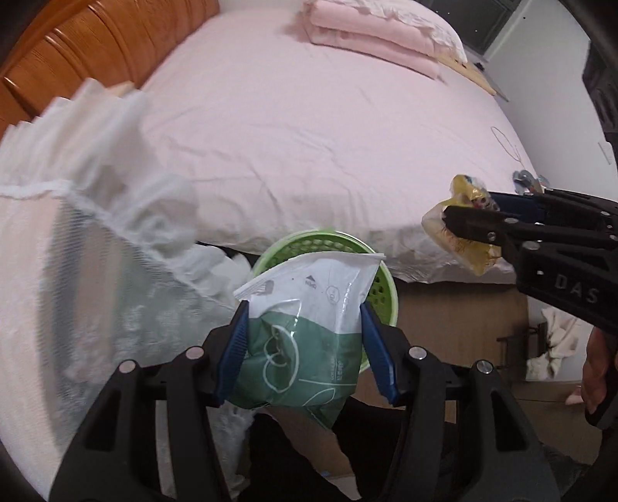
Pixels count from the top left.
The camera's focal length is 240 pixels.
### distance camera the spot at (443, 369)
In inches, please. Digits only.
2.5

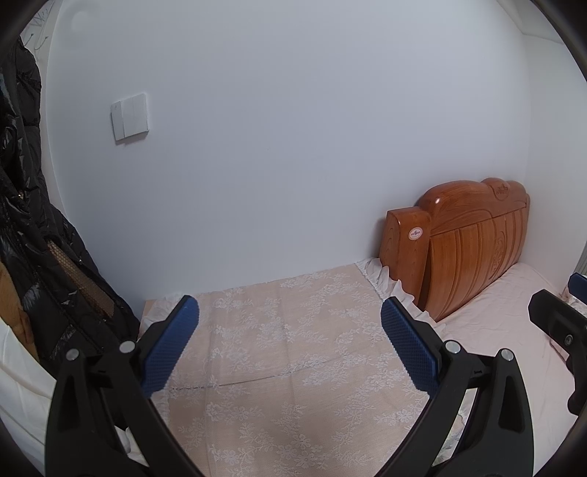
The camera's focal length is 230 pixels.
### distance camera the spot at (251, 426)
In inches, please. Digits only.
11.7

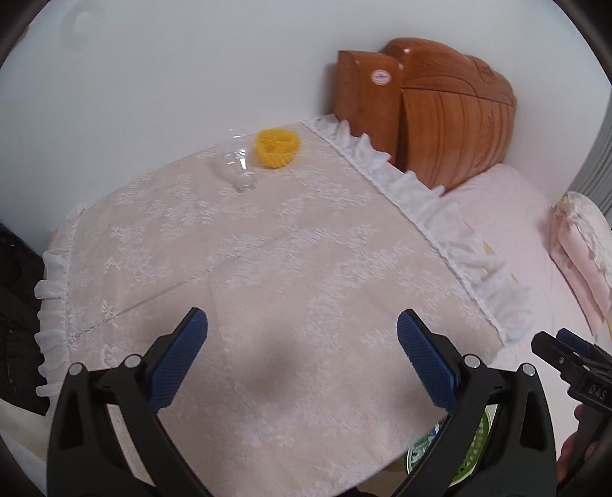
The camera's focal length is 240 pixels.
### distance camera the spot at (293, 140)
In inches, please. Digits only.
14.9

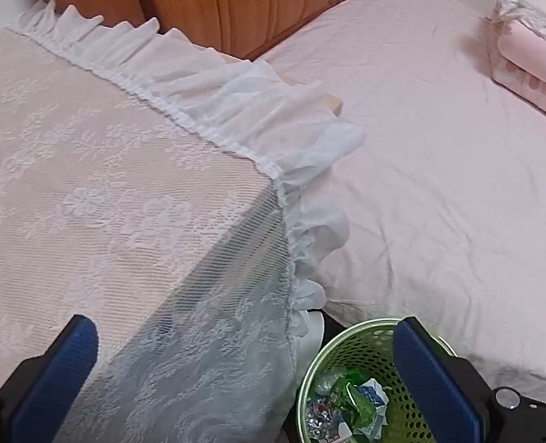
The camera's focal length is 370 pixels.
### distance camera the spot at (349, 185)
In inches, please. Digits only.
26.4

